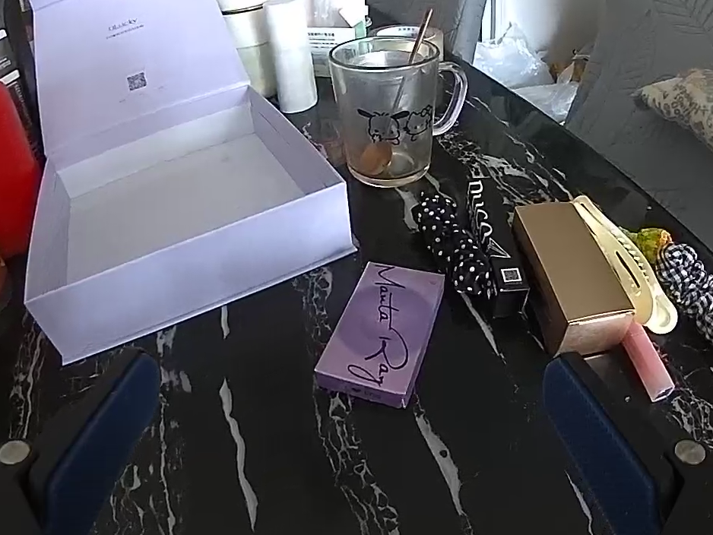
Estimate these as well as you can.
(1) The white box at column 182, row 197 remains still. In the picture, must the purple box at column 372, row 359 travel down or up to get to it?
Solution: Up.
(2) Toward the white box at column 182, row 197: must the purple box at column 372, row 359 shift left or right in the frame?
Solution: Left.
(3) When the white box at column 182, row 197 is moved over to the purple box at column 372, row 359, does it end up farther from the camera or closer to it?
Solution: Closer.
